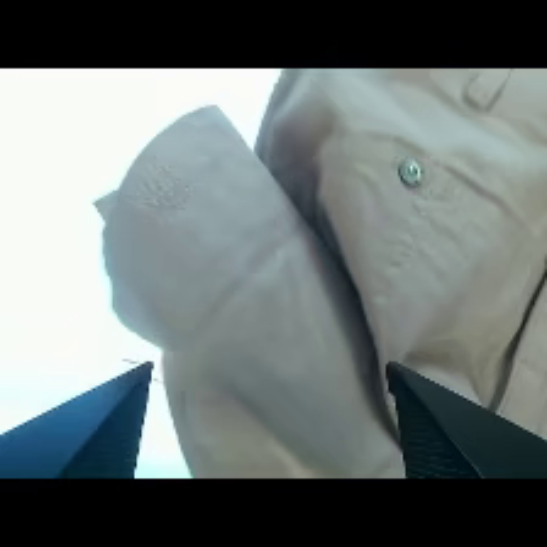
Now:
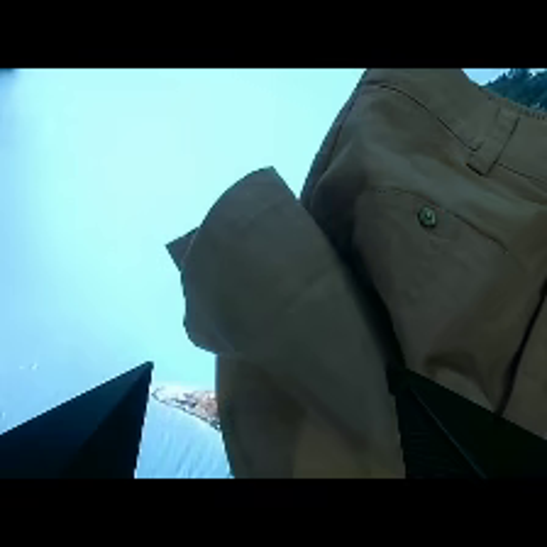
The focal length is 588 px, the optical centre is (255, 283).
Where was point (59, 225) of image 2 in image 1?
out of view
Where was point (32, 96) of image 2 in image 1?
out of view
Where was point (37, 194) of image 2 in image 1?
out of view
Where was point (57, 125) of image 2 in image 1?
out of view
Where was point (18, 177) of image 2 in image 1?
out of view
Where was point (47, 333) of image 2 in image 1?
out of view
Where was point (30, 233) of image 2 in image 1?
out of view
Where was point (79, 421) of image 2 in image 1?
on the gripper
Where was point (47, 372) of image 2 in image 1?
out of view
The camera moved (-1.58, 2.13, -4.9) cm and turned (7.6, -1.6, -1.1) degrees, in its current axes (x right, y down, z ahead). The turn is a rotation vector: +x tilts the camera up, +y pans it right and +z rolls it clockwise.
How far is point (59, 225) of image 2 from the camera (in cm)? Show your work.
In image 1: out of view, so can't triangulate
Estimated depth ≈ 36.7 cm
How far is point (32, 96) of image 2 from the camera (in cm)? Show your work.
In image 1: out of view, so can't triangulate
Estimated depth ≈ 37.1 cm
